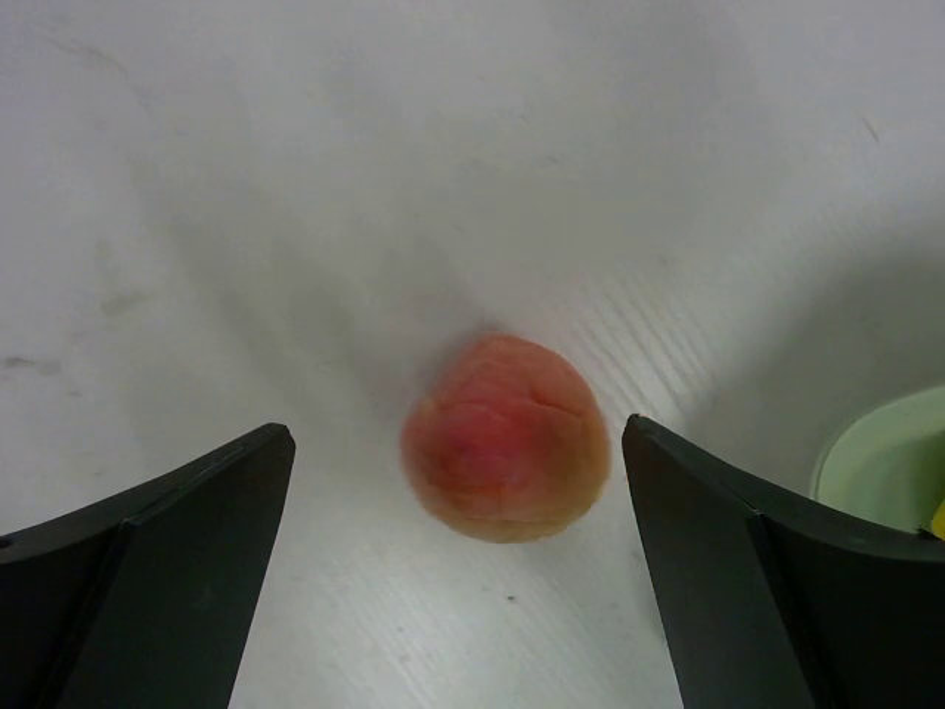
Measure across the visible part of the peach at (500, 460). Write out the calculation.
True size ≈ 6.8 cm
Endpoints: (452, 526), (571, 365)
Size in the image = √((571 − 452)² + (526 − 365)²) = 200 px
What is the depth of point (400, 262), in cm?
21.1
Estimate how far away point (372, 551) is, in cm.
21.6
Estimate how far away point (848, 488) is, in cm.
18.6
